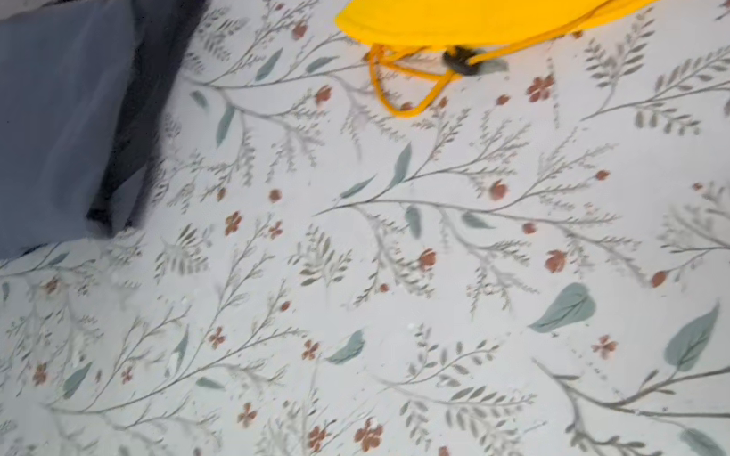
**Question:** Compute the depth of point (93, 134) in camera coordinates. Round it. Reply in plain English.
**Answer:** It's roughly 21 in from the lens.

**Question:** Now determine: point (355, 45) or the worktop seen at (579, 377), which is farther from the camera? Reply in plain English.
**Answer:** Looks like point (355, 45).

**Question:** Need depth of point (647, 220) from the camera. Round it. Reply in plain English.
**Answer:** Approximately 10 in.

